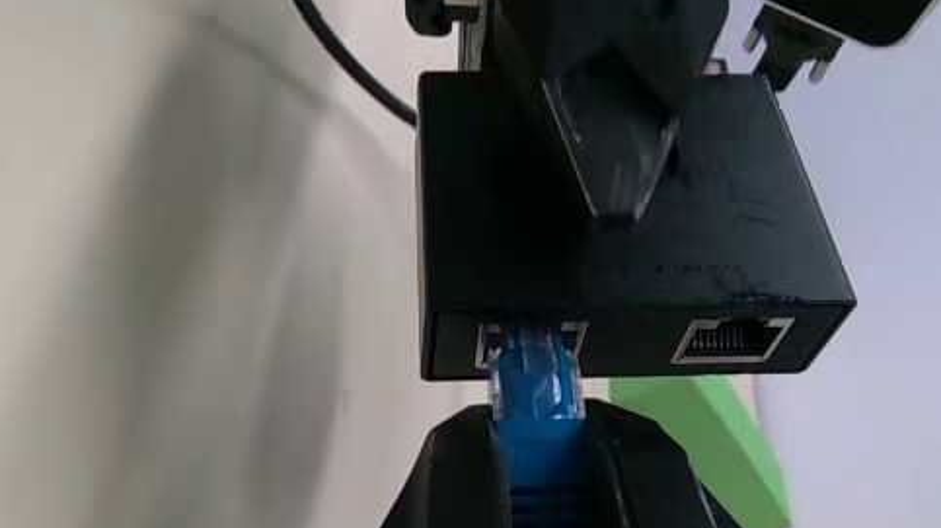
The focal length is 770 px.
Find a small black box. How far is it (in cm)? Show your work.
Position in the image: (725, 281)
Edge pixels: (421, 226), (823, 221)
Size in the image = √((823 - 421)² + (226 - 221)²) = 402 px
True size ≈ 6.0 cm
Depth = focal length × true size / size in the image = 770 × 6.0 / 402 = 11.5 cm
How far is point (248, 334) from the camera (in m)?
0.201
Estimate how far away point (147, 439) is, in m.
0.162
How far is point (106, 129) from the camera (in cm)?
17.9
